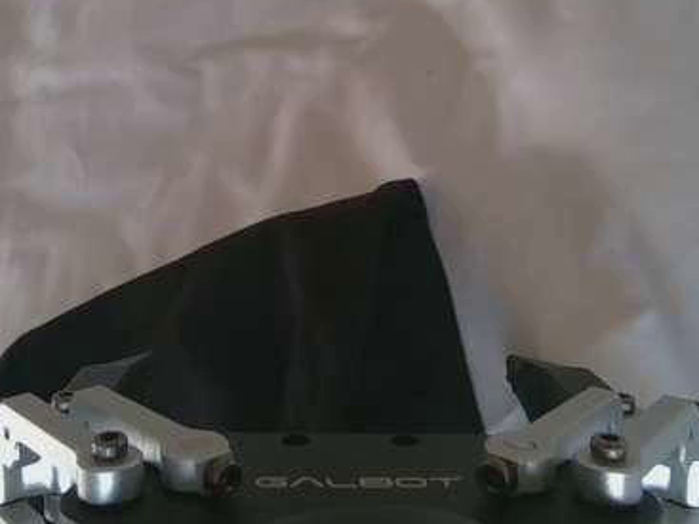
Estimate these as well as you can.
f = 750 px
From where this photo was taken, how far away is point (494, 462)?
13.0 cm
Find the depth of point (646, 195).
22.0 cm
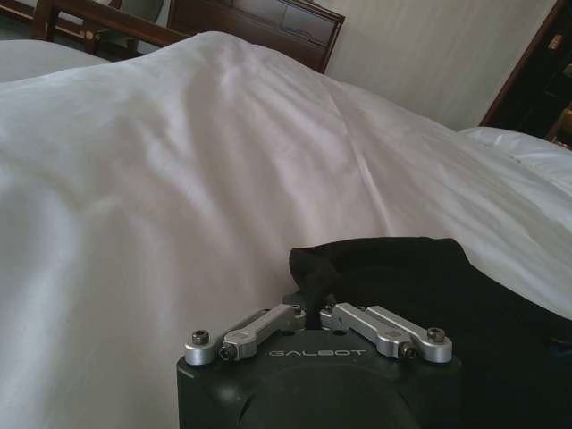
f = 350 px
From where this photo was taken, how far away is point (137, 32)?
110.9 cm
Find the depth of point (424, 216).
35.7 cm
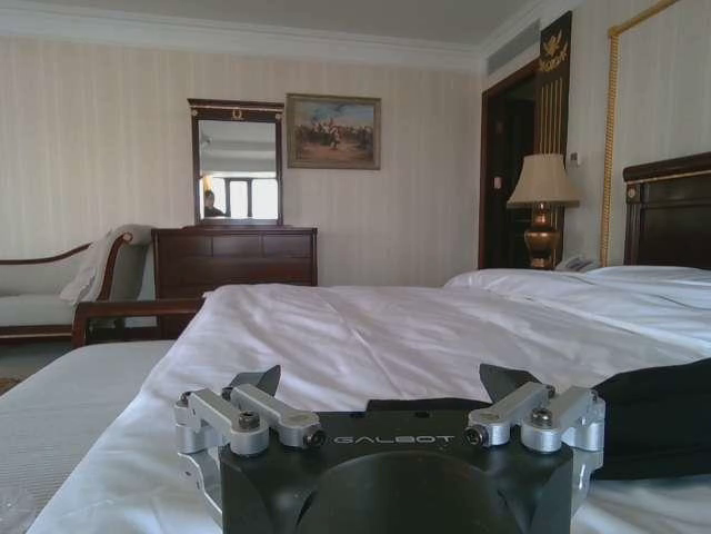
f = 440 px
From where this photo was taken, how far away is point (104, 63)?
332.6 cm
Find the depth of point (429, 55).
387.2 cm
